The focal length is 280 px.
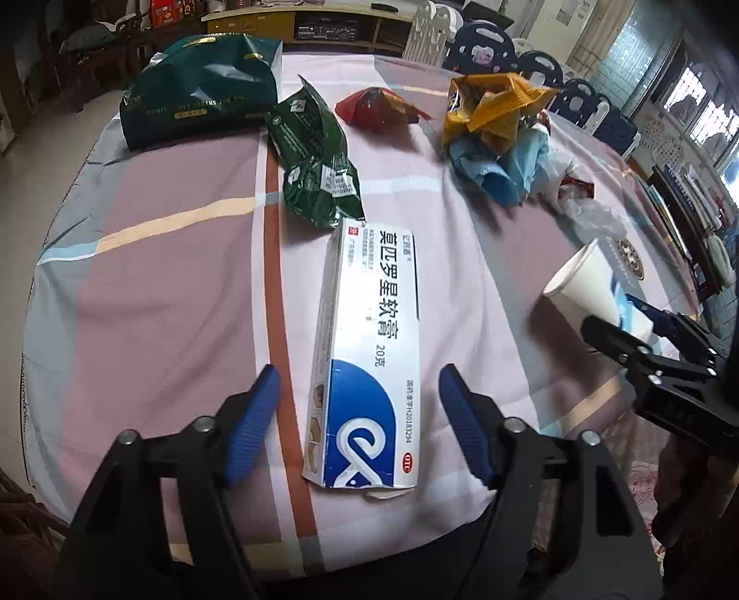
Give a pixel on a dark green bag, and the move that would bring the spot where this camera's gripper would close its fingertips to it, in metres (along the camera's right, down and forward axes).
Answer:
(199, 93), offset (-0.133, -0.207, 0.035)

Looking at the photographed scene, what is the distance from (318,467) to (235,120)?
262mm

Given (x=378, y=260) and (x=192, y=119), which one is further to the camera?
(x=192, y=119)

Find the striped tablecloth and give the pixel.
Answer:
[176,296]

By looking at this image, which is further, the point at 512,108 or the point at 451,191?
the point at 451,191

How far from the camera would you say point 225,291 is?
14.5 cm

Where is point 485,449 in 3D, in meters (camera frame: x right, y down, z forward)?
(0.038, 0.045, 0.069)

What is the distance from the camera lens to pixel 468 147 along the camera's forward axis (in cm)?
21.0

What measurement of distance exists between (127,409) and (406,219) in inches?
8.27

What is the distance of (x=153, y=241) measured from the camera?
15.0 centimetres

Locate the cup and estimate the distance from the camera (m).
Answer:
(587, 286), 0.130 m

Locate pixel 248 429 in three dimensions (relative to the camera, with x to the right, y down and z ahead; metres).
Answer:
(-0.035, 0.043, 0.081)

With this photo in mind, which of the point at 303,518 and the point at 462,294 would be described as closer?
the point at 303,518

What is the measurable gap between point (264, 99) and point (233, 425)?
0.24m

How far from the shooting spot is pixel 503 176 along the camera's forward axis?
0.598 feet

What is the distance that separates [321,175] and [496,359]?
0.15m

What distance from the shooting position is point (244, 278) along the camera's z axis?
15.0 cm

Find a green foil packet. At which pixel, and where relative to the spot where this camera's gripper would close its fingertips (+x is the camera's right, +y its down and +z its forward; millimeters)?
(319,162), offset (-24, -120, 35)

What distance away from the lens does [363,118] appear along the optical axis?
220mm

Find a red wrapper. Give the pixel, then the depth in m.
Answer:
[374, 106], 0.203 m

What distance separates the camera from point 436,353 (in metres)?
0.15

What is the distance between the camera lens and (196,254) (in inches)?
5.96
